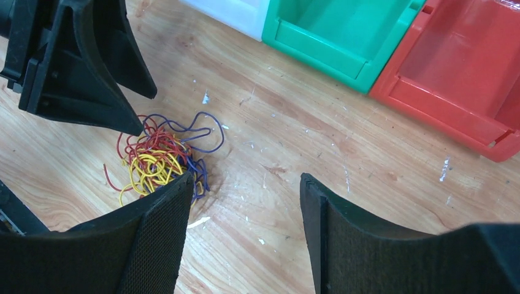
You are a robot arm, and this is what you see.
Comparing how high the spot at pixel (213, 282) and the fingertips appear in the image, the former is lower.
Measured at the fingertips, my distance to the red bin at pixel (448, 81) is 24.1 centimeters.
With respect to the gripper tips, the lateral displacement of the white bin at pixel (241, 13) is 1.2 centimeters to the left.
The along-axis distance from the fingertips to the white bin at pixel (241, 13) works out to 20.0 centimeters.
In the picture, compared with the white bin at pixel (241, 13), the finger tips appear lower.
